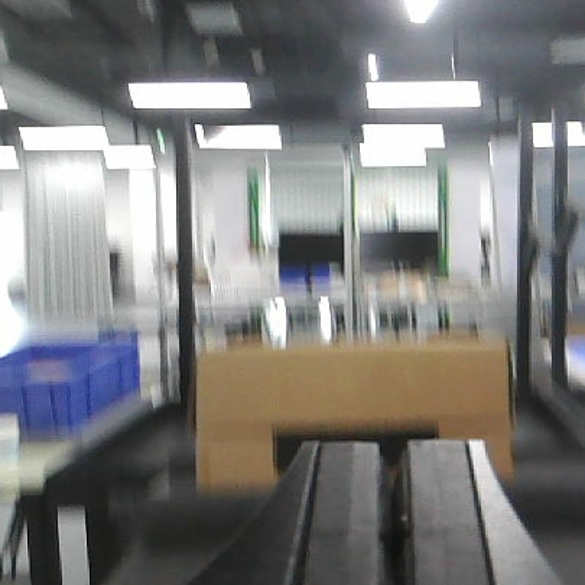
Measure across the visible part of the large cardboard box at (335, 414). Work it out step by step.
True span ~ 44.6 cm
Endpoints: (197, 420), (510, 407)
Span in pixels = sqrt((510 - 197)**2 + (420 - 407)**2) = 313 px
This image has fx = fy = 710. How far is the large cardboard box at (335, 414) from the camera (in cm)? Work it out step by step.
Distance from the camera = focal length * true span / span in pixels = 710 * 44.6 / 313 = 101.2 cm
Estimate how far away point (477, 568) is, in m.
0.076
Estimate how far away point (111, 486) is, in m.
1.377
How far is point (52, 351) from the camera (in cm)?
183.6
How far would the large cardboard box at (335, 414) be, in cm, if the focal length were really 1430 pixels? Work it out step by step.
Distance from the camera = focal length * true span / span in pixels = 1430 * 44.6 / 313 = 203.8 cm
